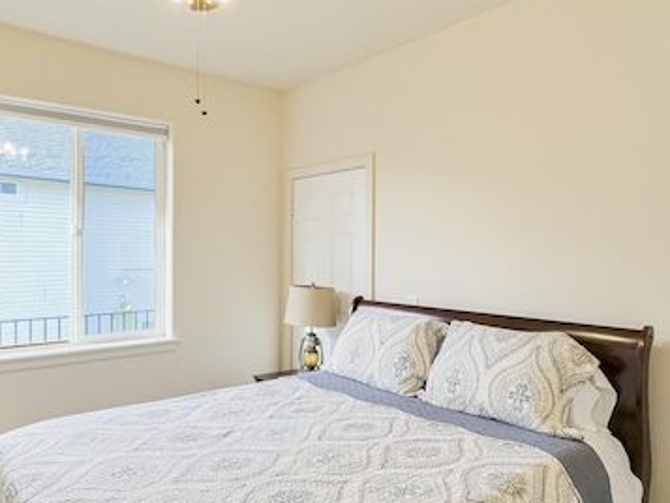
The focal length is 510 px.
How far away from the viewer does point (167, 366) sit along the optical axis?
11.2 ft

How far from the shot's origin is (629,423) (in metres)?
2.08

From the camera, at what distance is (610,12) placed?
234 centimetres

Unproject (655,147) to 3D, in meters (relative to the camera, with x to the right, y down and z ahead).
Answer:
(1.29, -0.42, 2.20)

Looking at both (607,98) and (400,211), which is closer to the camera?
(607,98)

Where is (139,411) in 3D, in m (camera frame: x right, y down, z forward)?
(-0.83, 0.68, 2.10)

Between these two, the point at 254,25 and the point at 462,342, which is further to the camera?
the point at 254,25

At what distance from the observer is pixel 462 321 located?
2607 mm

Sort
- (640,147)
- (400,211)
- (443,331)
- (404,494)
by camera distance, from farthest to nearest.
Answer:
1. (400,211)
2. (443,331)
3. (640,147)
4. (404,494)

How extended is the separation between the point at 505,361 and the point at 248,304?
7.22ft

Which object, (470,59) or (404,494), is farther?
(470,59)

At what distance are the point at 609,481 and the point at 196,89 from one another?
3.25 metres

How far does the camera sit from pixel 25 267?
116 inches

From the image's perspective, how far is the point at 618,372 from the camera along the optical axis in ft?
6.99

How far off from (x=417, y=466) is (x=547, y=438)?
0.57 meters

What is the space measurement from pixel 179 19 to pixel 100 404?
7.64ft

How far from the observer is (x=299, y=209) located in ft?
12.8

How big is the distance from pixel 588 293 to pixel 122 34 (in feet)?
9.24

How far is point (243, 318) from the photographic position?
12.6ft

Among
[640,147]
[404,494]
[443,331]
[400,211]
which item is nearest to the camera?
[404,494]

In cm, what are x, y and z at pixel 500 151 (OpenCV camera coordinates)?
(83, -50, 272)

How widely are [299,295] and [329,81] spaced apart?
1.54 metres

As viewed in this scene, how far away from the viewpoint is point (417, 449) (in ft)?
5.88
